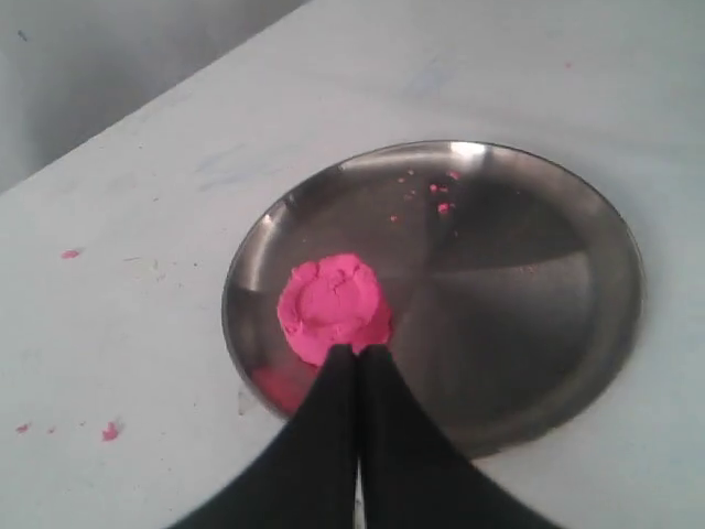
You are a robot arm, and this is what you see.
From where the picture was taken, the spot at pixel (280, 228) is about 41.1 cm away.
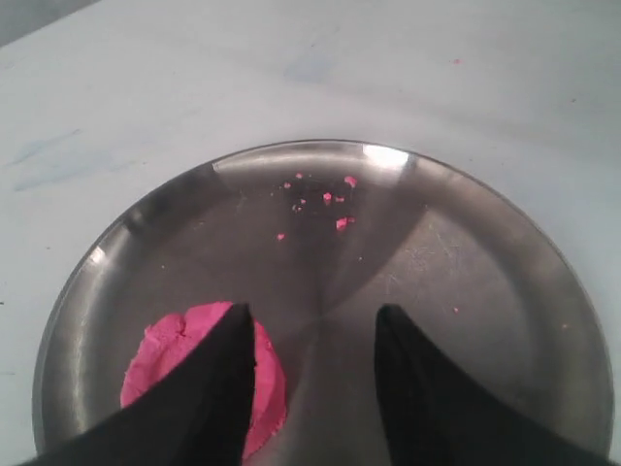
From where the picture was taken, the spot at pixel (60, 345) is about 23.1 cm away.
